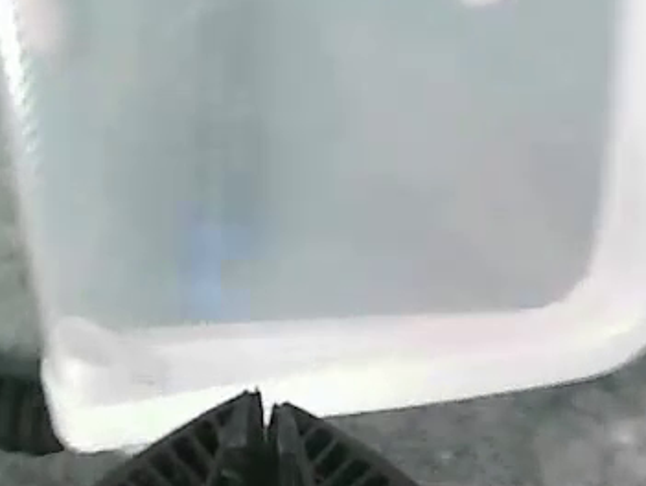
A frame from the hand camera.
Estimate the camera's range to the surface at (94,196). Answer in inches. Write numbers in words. Seven inches
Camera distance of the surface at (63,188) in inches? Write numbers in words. Seven inches
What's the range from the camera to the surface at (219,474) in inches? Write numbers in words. Four inches
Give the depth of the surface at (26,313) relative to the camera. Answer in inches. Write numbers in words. Seven inches
